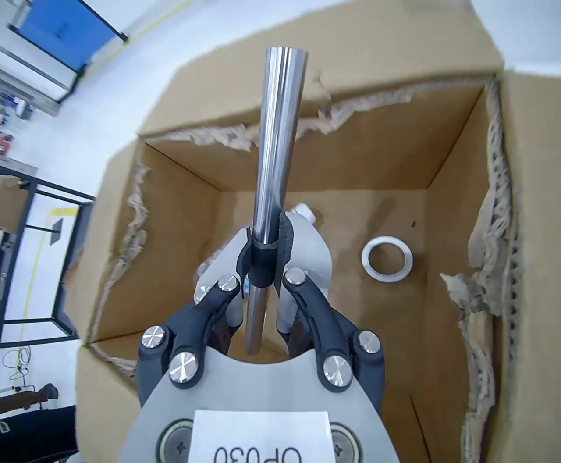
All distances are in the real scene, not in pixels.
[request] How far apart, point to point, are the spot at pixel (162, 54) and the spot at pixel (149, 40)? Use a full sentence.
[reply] The estimated distance from the spot at pixel (149, 40) to the spot at pixel (162, 54) is 538mm.
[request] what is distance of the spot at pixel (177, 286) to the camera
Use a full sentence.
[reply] The distance from the camera to the spot at pixel (177, 286) comes out to 314mm.
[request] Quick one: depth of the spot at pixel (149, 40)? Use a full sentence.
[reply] The z-distance from the camera to the spot at pixel (149, 40) is 2240mm.
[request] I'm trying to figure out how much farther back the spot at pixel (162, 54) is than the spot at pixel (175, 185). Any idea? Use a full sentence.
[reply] Along the optical axis, the spot at pixel (162, 54) is offset behind the spot at pixel (175, 185) by 1712mm.
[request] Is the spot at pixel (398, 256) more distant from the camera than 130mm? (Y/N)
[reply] Y
